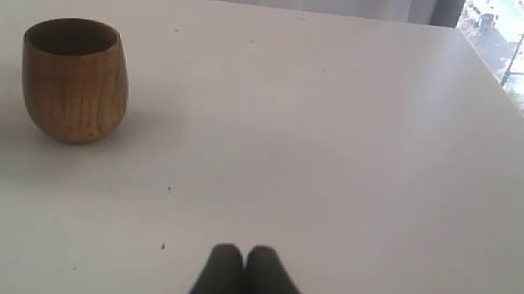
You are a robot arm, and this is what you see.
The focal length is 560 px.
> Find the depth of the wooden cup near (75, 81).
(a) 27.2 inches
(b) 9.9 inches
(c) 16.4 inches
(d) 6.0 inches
c
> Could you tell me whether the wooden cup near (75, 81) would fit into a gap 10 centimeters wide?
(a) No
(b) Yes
b
